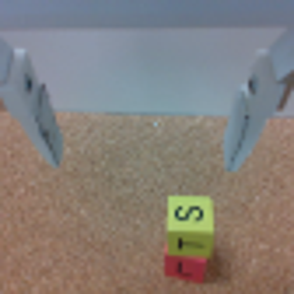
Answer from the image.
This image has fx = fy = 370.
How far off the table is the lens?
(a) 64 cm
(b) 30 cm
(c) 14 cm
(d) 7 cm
(b) 30 cm
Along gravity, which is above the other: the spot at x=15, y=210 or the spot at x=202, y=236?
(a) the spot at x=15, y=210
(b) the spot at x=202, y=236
(b) the spot at x=202, y=236
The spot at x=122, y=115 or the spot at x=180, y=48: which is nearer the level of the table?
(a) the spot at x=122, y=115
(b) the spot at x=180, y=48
(a) the spot at x=122, y=115
